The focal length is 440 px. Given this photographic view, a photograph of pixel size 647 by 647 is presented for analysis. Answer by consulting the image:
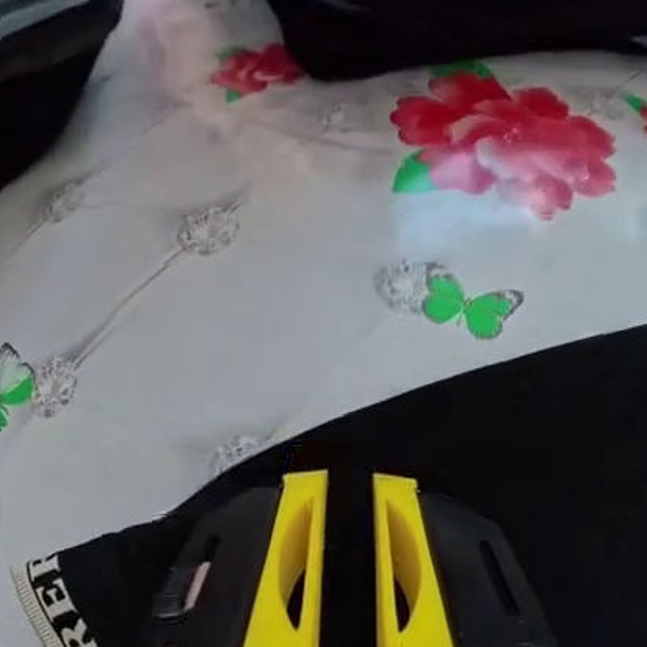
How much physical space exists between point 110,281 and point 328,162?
163mm

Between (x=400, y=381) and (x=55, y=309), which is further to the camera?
(x=55, y=309)

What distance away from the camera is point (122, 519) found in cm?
20.7

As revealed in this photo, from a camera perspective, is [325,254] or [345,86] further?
[345,86]

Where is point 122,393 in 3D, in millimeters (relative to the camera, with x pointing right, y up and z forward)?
(-116, -34, 241)

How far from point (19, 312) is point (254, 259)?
0.17 metres

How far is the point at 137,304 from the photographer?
0.27 m

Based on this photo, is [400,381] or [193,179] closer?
[400,381]

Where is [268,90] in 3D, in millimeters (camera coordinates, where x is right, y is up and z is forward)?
(-47, 198, 358)

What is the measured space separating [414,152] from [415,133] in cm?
2.2

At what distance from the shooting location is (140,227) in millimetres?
298

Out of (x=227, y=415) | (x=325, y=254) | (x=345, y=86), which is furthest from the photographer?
(x=345, y=86)

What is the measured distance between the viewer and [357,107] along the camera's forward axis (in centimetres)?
33.6

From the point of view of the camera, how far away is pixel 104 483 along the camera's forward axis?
217 millimetres

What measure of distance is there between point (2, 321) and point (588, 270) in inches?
15.54

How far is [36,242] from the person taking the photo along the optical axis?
0.31 meters

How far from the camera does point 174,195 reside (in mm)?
308

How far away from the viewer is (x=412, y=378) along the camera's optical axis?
22.9 cm

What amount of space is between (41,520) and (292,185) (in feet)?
0.85

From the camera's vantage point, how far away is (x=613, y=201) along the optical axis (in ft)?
0.93

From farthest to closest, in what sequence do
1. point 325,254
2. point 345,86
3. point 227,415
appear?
point 345,86 → point 325,254 → point 227,415

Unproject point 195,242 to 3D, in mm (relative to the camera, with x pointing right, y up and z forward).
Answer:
(-82, 55, 285)
